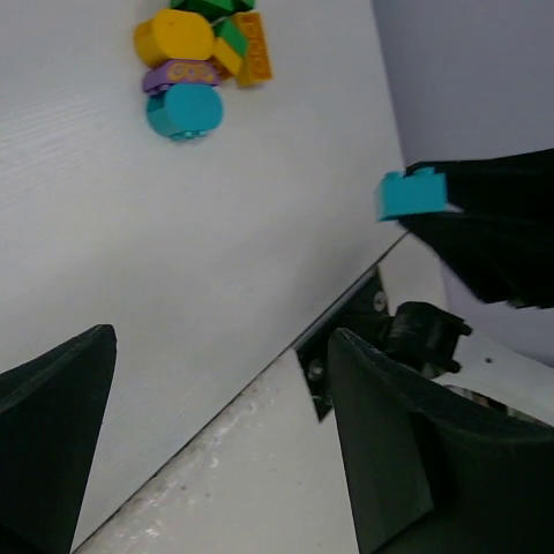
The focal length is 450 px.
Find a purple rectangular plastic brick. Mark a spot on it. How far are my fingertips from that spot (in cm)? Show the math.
Where the fingertips would meet: at (218, 335), depth ≈ 14.9 cm
Purple rectangular plastic brick: at (189, 72), depth ≈ 37.8 cm
Ahead = object depth − fingertip depth = 37.8 − 14.9 = 22.9 cm
Right of the fingertips ≈ -3.3 cm
Down from the fingertips ≈ -19.5 cm
Straight-line distance = √(ahead² + right² + down²) = √(22.9² + (-3.3)² + (-19.5)²) = 30.3 cm
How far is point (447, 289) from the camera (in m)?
0.817
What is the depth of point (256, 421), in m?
0.510
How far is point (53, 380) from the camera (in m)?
0.100
